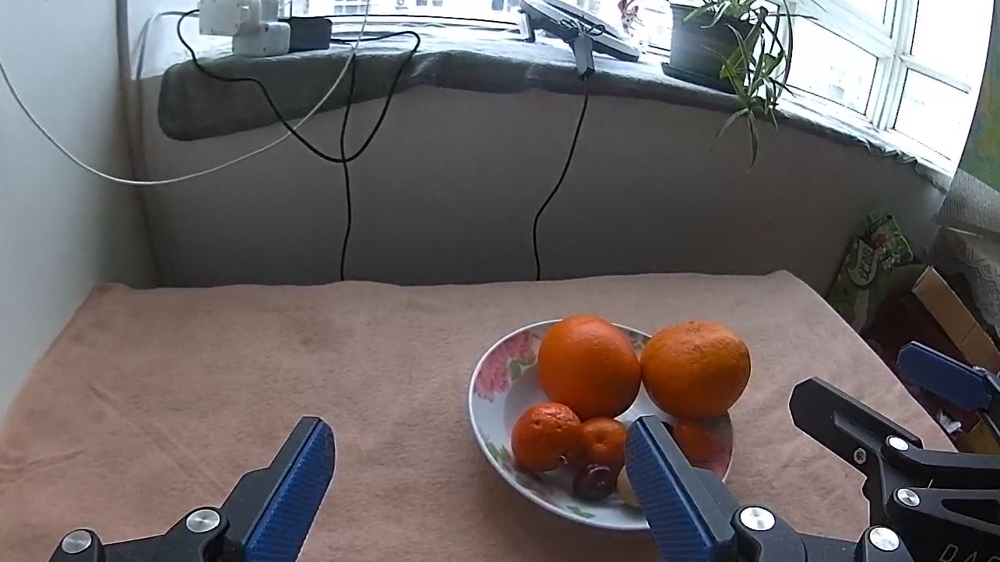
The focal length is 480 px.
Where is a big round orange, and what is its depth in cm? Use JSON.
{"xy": [586, 360], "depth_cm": 28.4}
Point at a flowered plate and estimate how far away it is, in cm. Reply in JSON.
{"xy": [504, 384], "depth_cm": 31.4}
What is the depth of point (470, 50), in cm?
47.3
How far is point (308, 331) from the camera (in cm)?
36.9
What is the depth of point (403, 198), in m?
0.528
